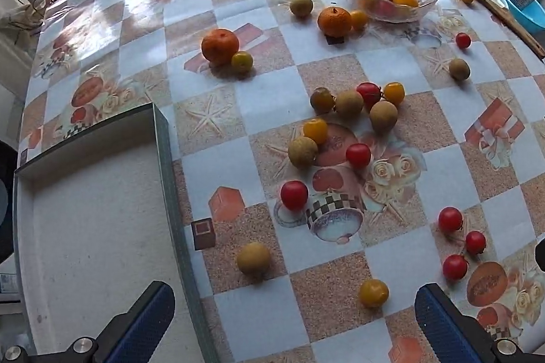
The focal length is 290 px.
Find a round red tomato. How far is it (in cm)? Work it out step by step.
Position in the image: (294, 194)
Edges: (294, 180), (294, 210)
Size in pixels = 210 - 180 = 30 px
Physical size ~ 2.4 cm
Distance = focal length * physical size / size in pixels = 290 * 2.4 / 30 = 23.2 cm
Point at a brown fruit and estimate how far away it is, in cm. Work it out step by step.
Position in the image: (302, 150)
Edges: (291, 163), (313, 140)
Size in pixels = sqrt((313 - 291)**2 + (163 - 140)**2) = 32 px
Physical size ~ 2.6 cm
Distance = focal length * physical size / size in pixels = 290 * 2.6 / 32 = 23.6 cm
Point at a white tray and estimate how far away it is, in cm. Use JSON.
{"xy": [96, 228], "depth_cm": 23.7}
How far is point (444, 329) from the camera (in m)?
0.08
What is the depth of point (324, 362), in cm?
21.7
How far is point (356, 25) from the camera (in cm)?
27.7
